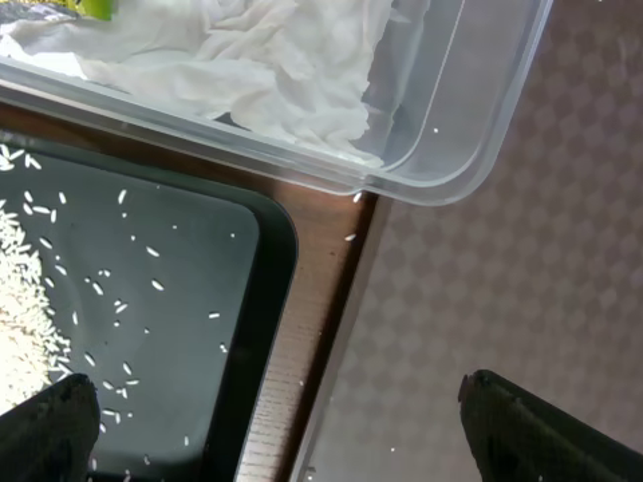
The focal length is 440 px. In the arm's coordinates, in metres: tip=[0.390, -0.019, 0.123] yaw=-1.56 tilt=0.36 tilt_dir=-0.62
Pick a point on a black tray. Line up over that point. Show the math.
Black tray: at (192, 308)
Going straight down, the gripper lands at: (219, 266)
Gap right in the picture ≈ -0.014 m
Gap up in the picture ≈ -0.022 m
Picture right, in the arm's axes = (cos(yaw), sin(yaw)) = (cos(-1.56), sin(-1.56)) = (0.011, -1.000)
Picture up, in the arm's axes = (-sin(yaw), cos(yaw)) = (1.000, 0.011)
Move = gap right × picture right + gap up × picture up = -0.014 × (0.011, -1.000) + (-0.022) × (1.000, 0.011) = (-0.022, 0.014) m
New position = tip + move = (0.390, -0.019) + (-0.022, 0.014) = (0.368, -0.005) m
Distance to move = √((-0.022)² + 0.014²) = 0.026 m
Already lined up (within 0.02 m)? 0.026 ≥ 0.02, so no
